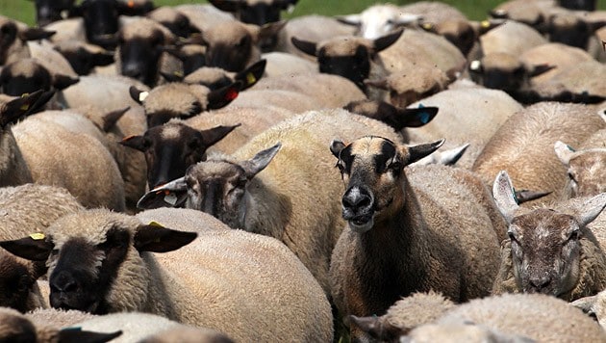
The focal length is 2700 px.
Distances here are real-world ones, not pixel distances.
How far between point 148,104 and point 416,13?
1880 cm

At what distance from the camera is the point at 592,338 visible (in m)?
9.73

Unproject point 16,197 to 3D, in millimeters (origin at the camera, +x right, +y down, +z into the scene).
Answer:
(-1464, 130, 13805)

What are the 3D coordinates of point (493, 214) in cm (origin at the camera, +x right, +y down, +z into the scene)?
(118, 26, 1661)

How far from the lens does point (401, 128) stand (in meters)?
20.1

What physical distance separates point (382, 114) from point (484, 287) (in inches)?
202

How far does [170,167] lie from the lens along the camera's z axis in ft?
59.3

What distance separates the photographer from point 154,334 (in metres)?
8.43

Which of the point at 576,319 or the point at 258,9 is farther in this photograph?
the point at 258,9

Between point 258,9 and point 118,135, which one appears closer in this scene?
point 118,135

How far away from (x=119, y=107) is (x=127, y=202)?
4164 millimetres

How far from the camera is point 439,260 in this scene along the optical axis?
14.5 m

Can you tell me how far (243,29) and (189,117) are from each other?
8019 millimetres

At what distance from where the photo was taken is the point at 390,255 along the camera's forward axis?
14414 millimetres

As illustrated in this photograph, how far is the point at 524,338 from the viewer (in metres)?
8.50

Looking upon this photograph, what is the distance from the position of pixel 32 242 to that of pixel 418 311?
2.21 metres

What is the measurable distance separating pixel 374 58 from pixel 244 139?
8.00m

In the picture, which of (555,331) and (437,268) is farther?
(437,268)

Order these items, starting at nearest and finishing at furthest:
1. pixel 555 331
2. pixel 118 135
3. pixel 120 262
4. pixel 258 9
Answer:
pixel 555 331 < pixel 120 262 < pixel 118 135 < pixel 258 9

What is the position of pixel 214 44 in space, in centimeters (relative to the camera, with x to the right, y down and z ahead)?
(-95, -135, 2887)

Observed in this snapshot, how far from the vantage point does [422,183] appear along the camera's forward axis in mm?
16062

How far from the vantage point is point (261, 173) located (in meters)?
16.8

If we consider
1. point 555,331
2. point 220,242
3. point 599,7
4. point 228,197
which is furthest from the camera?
point 599,7
